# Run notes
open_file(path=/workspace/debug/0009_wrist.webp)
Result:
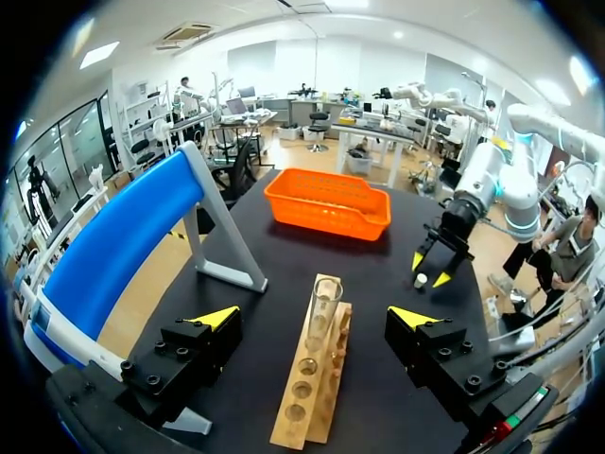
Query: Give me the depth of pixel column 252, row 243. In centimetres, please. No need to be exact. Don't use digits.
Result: forty-five centimetres
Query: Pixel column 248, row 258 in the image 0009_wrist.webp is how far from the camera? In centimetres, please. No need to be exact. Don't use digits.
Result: thirty-one centimetres
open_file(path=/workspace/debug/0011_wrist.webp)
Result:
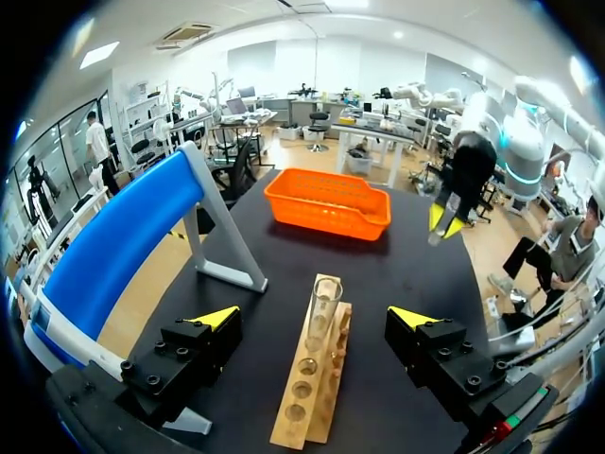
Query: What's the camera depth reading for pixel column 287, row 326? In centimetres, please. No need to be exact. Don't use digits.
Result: thirty-one centimetres
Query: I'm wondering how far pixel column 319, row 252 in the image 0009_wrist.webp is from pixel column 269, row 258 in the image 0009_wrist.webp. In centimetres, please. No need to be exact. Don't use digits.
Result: eleven centimetres
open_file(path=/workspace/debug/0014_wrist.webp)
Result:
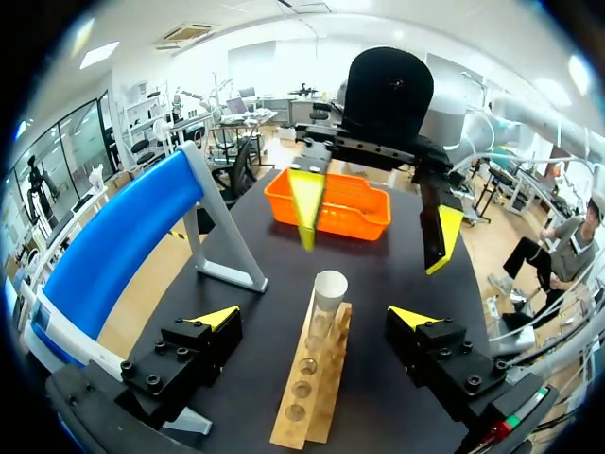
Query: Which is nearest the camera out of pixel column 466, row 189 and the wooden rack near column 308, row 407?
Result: the wooden rack near column 308, row 407
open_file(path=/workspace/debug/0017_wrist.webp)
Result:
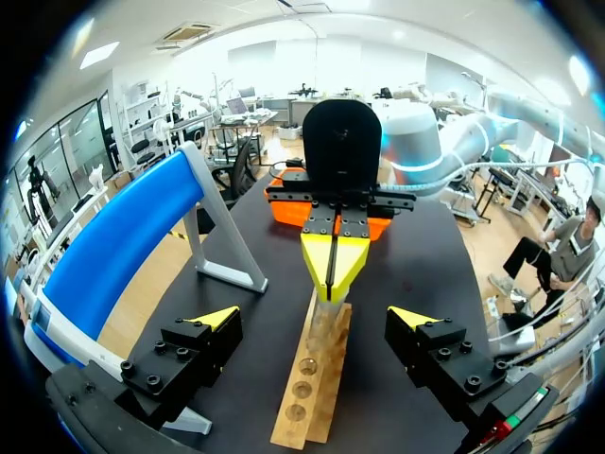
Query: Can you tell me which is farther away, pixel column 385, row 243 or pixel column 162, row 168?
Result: pixel column 385, row 243
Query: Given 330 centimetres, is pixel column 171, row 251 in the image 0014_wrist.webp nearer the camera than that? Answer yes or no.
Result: yes
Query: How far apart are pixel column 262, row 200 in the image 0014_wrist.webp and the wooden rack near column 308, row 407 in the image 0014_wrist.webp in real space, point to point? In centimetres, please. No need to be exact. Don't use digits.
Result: fifty-three centimetres
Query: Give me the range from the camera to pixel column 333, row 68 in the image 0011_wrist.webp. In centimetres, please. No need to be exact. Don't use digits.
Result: three hundred fifty-one centimetres
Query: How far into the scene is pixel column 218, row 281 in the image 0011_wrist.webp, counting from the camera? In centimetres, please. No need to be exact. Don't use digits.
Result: thirty-seven centimetres
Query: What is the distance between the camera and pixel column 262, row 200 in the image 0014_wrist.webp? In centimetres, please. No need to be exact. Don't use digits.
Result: fifty-eight centimetres
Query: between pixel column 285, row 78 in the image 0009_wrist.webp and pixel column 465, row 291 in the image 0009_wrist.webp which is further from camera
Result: pixel column 285, row 78 in the image 0009_wrist.webp
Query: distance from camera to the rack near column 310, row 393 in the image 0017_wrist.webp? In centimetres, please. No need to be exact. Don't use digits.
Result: seventeen centimetres
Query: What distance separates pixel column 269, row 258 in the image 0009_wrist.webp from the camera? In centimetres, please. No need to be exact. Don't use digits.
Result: forty-two centimetres
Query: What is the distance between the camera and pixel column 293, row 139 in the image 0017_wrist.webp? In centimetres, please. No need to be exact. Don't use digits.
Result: three hundred forty-two centimetres
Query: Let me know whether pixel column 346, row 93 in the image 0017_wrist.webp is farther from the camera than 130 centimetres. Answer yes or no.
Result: yes
